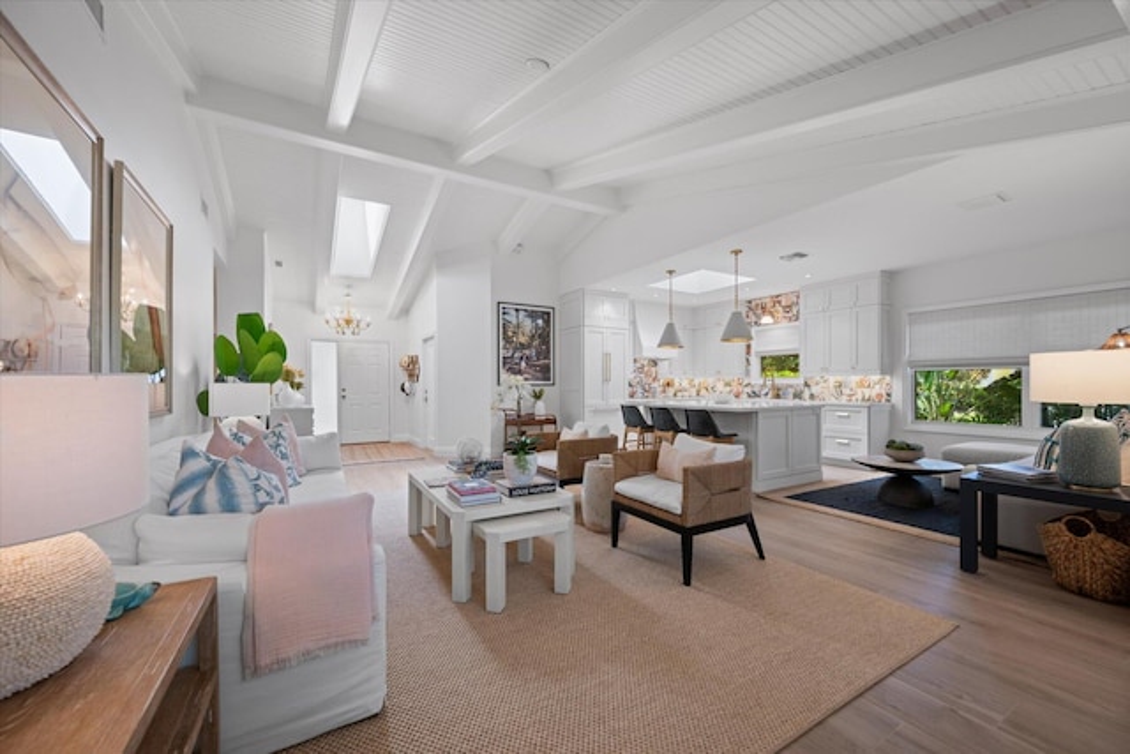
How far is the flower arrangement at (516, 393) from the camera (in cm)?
416.8
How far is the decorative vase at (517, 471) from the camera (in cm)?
302.0
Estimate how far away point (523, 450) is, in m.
3.04
